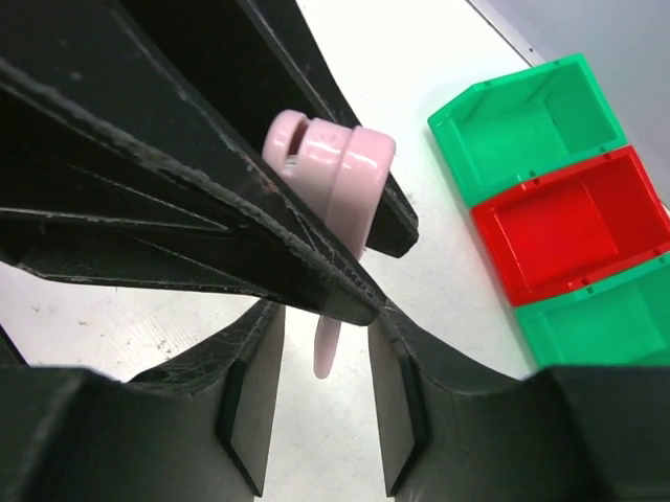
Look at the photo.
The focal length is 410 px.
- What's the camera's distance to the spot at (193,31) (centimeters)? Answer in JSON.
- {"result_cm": 6.7}
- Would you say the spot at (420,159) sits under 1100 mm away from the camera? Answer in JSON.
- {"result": true}
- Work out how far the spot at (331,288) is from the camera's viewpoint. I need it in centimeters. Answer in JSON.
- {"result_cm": 8.1}
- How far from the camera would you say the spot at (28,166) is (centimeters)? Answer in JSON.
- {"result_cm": 7.1}
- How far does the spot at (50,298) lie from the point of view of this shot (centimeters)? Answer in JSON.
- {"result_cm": 44.3}
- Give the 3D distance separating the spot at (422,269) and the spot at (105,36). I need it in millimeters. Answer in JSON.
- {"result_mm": 454}
